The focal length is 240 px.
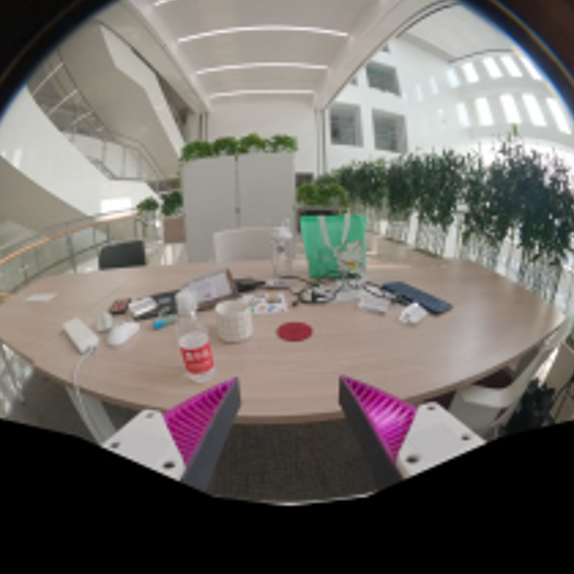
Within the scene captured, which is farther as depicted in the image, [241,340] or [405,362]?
[241,340]

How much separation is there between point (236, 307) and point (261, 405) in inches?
11.29

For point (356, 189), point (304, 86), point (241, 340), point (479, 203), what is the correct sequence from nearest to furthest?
point (241, 340)
point (479, 203)
point (356, 189)
point (304, 86)

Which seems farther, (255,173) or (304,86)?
(304,86)

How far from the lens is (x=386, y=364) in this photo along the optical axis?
0.46 metres

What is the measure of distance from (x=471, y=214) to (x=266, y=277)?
109.60 inches

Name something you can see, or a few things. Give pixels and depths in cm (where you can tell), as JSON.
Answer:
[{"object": "small red-capped clear bottle", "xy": [192, 345]}, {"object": "long wooden tabletop", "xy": [148, 367], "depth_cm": 44.4}, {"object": "white cup", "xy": [236, 321], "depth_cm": 53.3}]

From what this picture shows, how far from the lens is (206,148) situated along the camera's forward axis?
2.78 meters

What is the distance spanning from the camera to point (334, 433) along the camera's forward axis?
1.12 meters

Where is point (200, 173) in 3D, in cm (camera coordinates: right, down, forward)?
(-117.1, -153.5, 282.8)

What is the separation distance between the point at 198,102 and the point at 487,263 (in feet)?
25.86

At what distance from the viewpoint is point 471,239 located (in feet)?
7.63

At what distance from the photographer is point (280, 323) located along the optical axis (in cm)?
63.8

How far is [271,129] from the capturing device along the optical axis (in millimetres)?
6261

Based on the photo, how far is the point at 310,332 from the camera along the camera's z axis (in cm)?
59.7

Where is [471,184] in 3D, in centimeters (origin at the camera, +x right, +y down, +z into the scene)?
(224.5, -126.0, 202.6)

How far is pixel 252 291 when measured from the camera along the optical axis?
2.835ft

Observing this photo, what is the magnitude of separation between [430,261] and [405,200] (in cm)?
259.9
